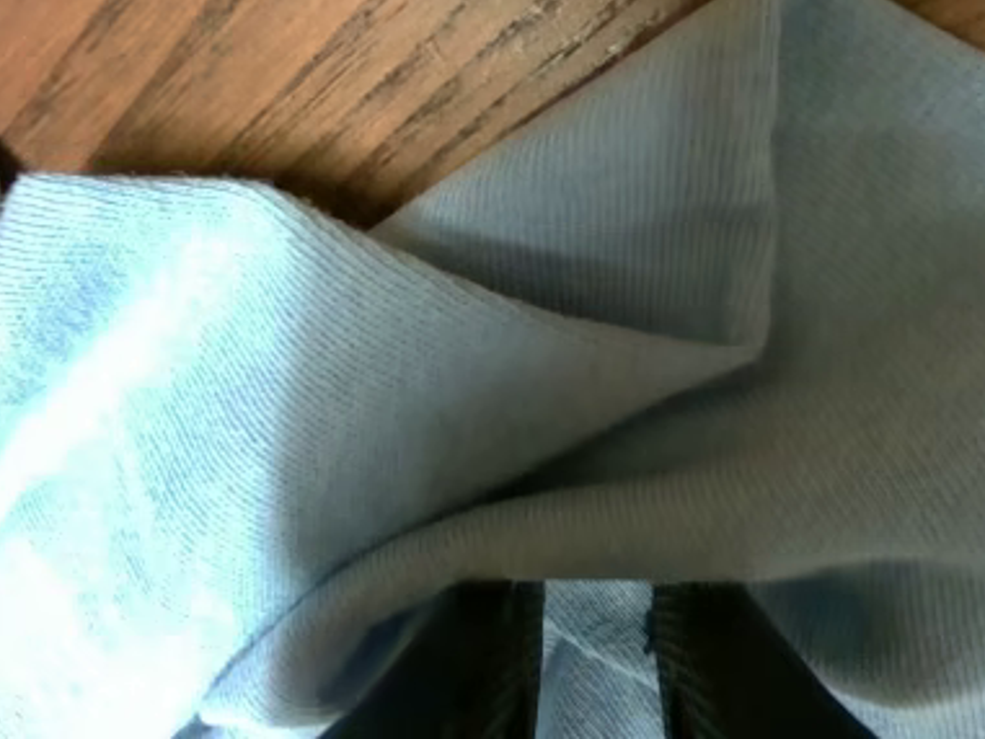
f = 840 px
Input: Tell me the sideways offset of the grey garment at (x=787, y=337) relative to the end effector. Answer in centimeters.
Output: The left/right displacement of the grey garment at (x=787, y=337) relative to the tool tip is 1.8 cm to the right.
